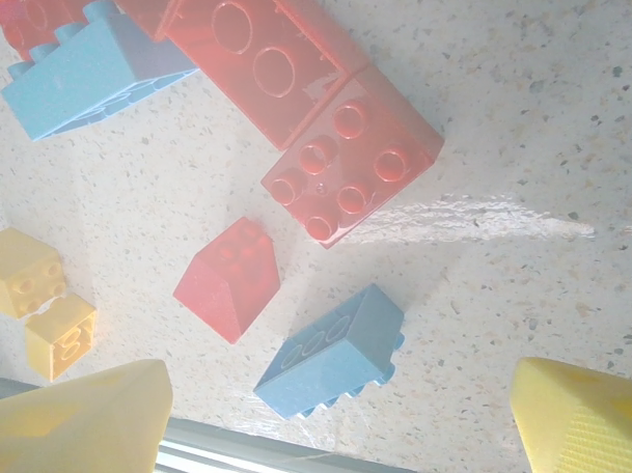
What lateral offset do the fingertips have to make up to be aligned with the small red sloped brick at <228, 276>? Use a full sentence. Measured left/right from the fingertips, the small red sloped brick at <228, 276> sits 1.5 in left.
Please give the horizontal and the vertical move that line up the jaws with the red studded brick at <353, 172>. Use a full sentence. To aim the arm at the red studded brick at <353, 172>, jog it 0.2 in right and 1.4 in up.
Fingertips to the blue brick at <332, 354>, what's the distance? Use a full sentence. Right now, the blue brick at <332, 354> is 1.9 in from the gripper tips.
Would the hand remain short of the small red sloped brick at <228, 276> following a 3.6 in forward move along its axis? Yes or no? No.
